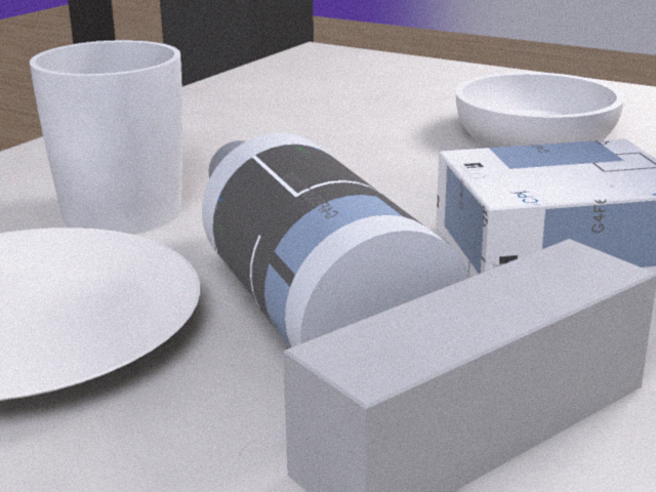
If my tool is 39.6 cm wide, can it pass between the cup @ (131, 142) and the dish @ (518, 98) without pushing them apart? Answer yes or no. No
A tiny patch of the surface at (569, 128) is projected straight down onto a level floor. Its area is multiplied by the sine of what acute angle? 9°
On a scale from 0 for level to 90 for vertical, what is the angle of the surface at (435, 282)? 90°
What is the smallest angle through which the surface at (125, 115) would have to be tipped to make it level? 88°
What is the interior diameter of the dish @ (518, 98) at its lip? 9.8 cm
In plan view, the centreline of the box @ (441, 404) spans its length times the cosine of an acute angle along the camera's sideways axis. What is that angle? 38°
